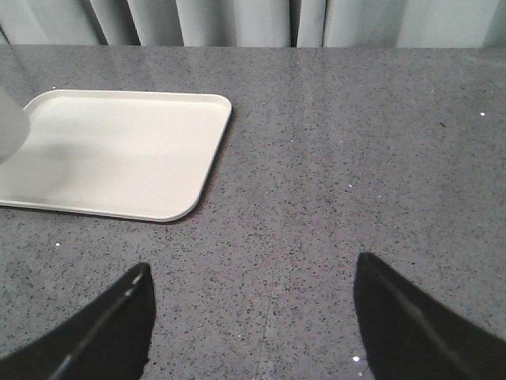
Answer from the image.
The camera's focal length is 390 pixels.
Q: So is the white mug at (x=14, y=123) left of the fingers, or right of them?
A: left
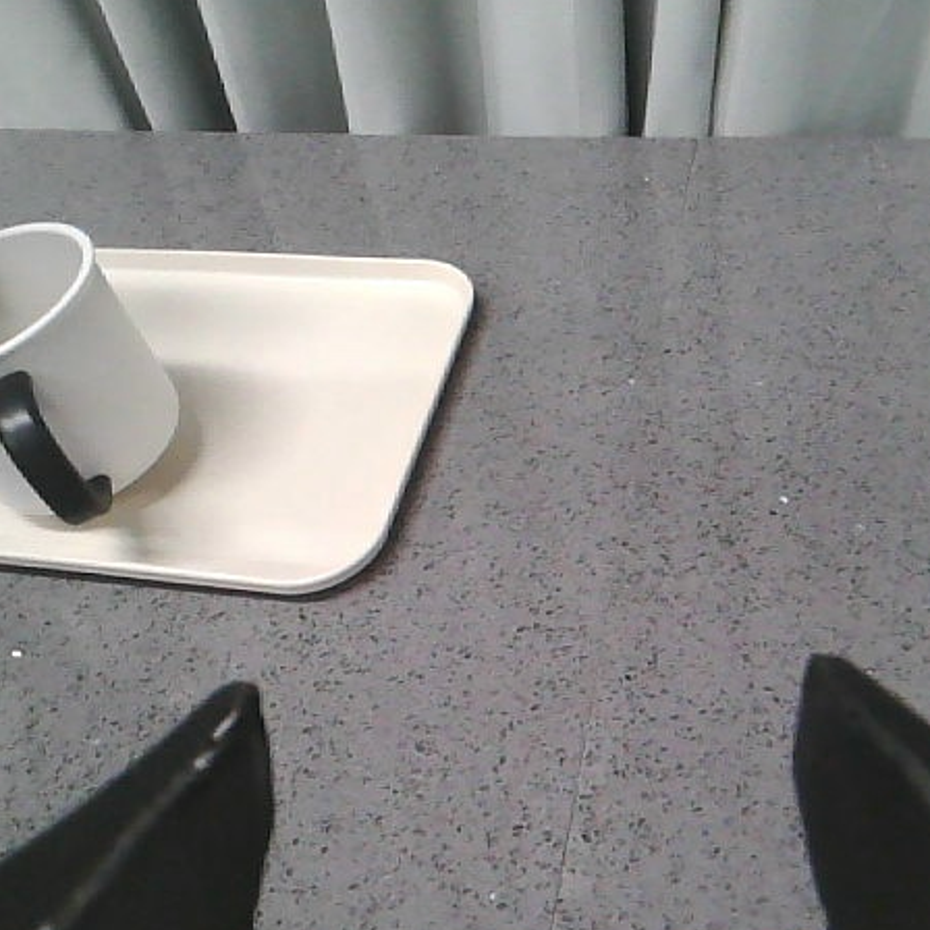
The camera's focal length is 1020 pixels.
Q: So is the white mug at (x=42, y=387) left of the fingers, or right of them?
A: left
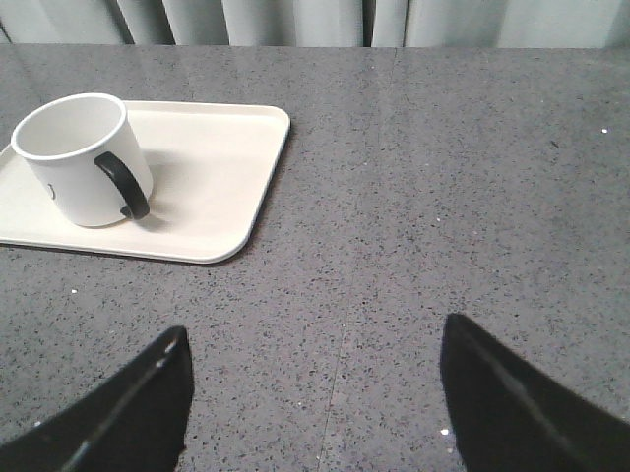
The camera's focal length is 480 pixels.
Q: So is the white mug at (x=60, y=132) left of the fingers, or right of them?
A: left
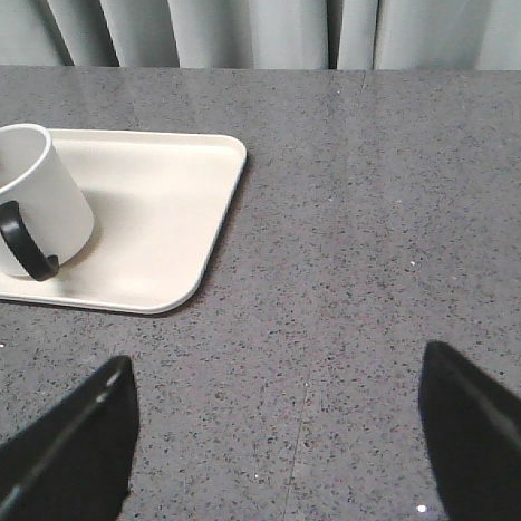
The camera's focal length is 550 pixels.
Q: So is the white mug at (x=22, y=209) left of the fingers, or right of them?
A: left
